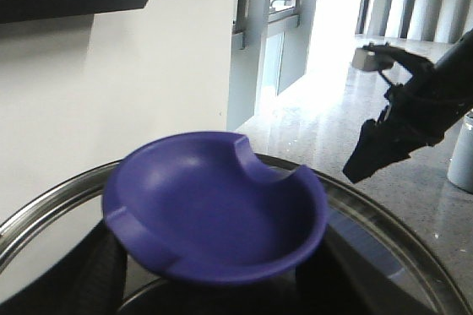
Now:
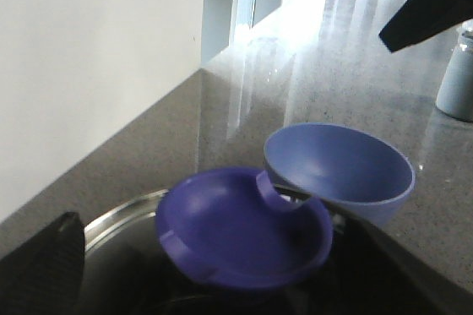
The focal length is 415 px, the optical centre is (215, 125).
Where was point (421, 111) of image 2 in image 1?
[433, 184]
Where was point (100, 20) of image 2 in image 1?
[141, 108]
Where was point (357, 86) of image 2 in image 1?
hidden
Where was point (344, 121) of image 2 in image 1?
hidden
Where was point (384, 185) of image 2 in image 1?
hidden
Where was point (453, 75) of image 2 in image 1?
[462, 151]
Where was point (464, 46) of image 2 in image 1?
[469, 126]
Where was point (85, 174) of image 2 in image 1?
hidden
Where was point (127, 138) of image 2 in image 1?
hidden
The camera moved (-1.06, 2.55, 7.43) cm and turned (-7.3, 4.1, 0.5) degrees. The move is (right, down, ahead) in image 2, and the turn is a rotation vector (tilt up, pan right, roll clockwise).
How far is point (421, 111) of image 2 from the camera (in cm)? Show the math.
In image 1: (433, 184)
Lens distortion: small
Without the rotation = (433, 184) rotated by (7.3, -4.1, -0.5) degrees = (395, 128)
Disparity in x = 395 - 421 = -26 px
Pixels from centre = 395 - 215 = 180 px
Depth = (focal length * move right - pixels from centre * move ahead) / disparity = (415 * (-1.06) - 180 * 7.43) / (-26) = (-439.9 - 1337.4) / (-26) = -1777.3 / (-26) = 68.4 cm
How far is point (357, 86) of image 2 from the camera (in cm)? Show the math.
In image 1: hidden, so can't triangulate
Depth by eye: about 75.6 cm
